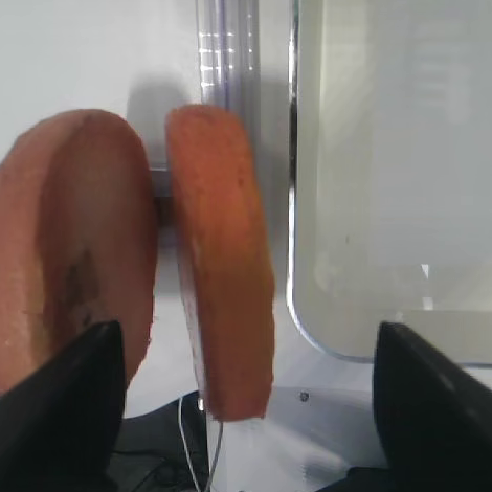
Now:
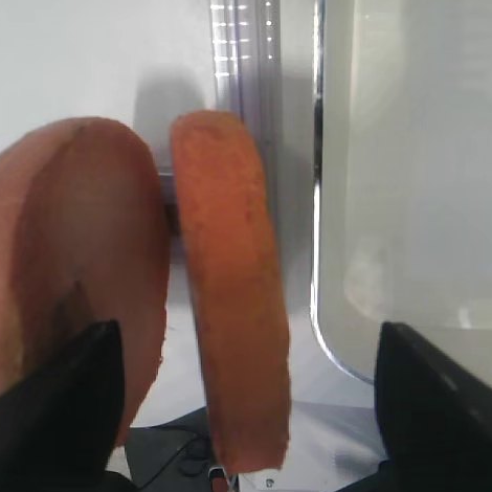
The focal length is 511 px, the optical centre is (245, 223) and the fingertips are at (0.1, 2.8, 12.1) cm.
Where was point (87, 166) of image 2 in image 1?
[95, 150]
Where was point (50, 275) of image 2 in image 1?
[66, 239]
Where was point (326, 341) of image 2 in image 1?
[299, 319]
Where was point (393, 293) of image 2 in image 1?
[358, 278]
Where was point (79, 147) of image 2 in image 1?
[88, 133]
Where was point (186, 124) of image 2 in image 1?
[183, 112]
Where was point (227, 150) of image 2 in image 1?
[221, 132]
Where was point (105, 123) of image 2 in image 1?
[107, 115]
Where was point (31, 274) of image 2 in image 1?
[52, 235]
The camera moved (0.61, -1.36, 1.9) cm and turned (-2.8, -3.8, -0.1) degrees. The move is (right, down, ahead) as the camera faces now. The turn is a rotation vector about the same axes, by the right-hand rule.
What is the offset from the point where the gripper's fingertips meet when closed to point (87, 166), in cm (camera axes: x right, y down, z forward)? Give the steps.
Same point in image 1: (95, 150)
Lens distortion: small
Corrected for the turn = (95, 150) rotated by (2.8, 3.8, 0.1) degrees = (130, 126)
Disparity in x = 130 - 87 = 43 px
Pixels from centre = 130 - 245 = -115 px
Depth = (focal length * move right - pixels from centre * move ahead) / disparity = (511 * 0.61 - (-115) * 1.9) / 43 = (311.71 - (-218.5)) / 43 = 530.21 / 43 = 12.3 cm
Right of the camera = (x - centre x) * depth / focal length = (87 - 245) * 12.3 / 511 = -3.8 cm
Down from the camera = (y - centre y) * depth / focal length = (166 - 223) * 12.3 / 511 = -1.4 cm
From the fingertips = (right, down, depth) - fingertips = (-3.8, -1.4, 12.3) - (0.1, 2.8, 12.1) = (-3.9, -4.2, 0.2) cm
Is that point where the fingertips would close? no
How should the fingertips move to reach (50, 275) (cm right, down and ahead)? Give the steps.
Same point in image 1: (66, 239)
Lens distortion: small
Corrected for the turn = (66, 239) rotated by (2.8, 3.8, 0.1) degrees = (103, 214)
Disparity in y = 214 - 275 = -61 px
Pixels from centre = 214 - 223 = -9 px
Depth = (focal length * move down - pixels from centre * move ahead) / disparity = (511 * (-1.36) - (-9) * 1.9) / (-61) = (-694.96 - (-17.1)) / (-61) = -677.86 / (-61) = 11.1 cm
Right of the camera = (x - centre x) * depth / focal length = (50 - 245) * 11.1 / 511 = -4.2 cm
Down from the camera = (y - centre y) * depth / focal length = (275 - 223) * 11.1 / 511 = 1.1 cm
From the fingertips = (right, down, depth) - fingertips = (-4.2, 1.1, 11.1) - (0.1, 2.8, 12.1) = (-4.3, -1.7, -1.0) cm
Is that point where the fingertips would close? no
